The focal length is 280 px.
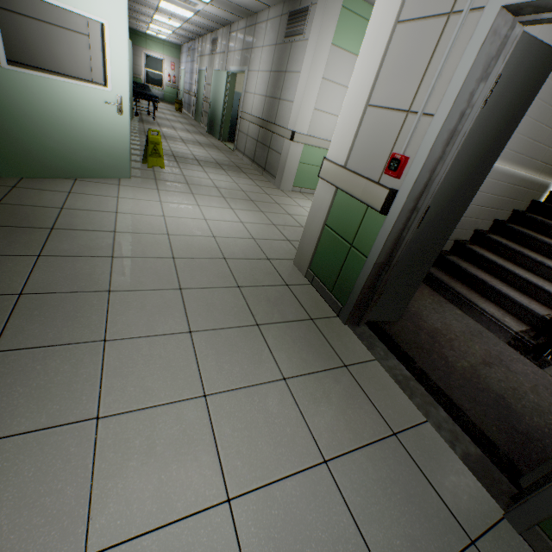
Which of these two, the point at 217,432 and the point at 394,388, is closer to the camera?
the point at 217,432

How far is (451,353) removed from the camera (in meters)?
2.43

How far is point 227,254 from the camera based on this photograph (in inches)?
116

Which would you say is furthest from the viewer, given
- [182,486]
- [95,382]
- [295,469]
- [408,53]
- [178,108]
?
[178,108]

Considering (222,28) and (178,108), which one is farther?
(178,108)

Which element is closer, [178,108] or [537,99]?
[537,99]

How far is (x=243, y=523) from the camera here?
1103 millimetres

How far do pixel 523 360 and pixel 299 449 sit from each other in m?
2.53

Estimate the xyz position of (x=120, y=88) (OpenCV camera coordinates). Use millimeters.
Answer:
(-1961, -2363, 3477)

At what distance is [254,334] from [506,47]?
87.0 inches

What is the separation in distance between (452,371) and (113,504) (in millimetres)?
2353

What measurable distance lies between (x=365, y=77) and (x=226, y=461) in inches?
106

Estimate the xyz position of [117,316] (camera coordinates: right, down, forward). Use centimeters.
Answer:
(-106, 27, 185)

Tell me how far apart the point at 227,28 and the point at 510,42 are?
10.6 meters

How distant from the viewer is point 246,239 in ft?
11.1

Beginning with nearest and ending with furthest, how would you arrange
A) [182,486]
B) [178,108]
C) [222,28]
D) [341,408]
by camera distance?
1. [182,486]
2. [341,408]
3. [222,28]
4. [178,108]

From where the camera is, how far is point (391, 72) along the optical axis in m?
1.95

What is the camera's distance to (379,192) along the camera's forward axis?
78.4 inches

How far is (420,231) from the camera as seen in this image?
2.09 metres

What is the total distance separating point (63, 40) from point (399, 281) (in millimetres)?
4639

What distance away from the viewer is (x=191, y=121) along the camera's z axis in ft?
43.1

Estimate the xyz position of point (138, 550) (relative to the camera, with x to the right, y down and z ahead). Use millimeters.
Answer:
(-484, 967, 972)

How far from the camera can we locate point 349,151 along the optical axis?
90.8 inches
